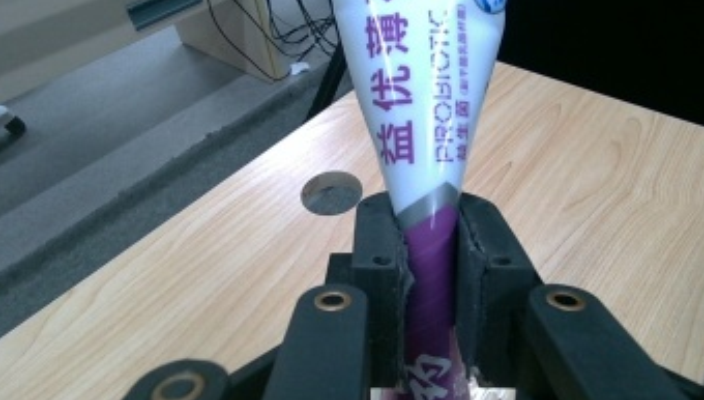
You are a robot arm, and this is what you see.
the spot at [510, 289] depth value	0.075 metres
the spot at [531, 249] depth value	0.302 metres
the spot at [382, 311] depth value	0.079 metres
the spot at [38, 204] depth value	1.311 metres
